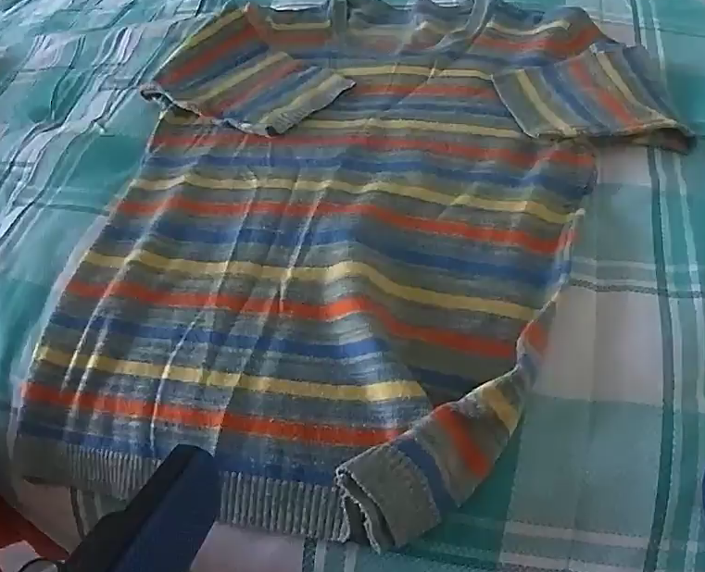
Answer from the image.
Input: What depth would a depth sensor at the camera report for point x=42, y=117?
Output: 56.2 cm.
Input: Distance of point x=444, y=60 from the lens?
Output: 48.8 cm.
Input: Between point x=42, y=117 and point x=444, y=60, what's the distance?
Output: 44.6 cm.
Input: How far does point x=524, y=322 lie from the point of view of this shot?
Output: 31.8 cm.
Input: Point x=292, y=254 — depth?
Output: 37.5 cm.
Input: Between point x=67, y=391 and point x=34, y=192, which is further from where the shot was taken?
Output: Point x=34, y=192.
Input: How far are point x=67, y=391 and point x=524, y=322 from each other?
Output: 30.2 cm.
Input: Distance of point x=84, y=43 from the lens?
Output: 63.8 cm.
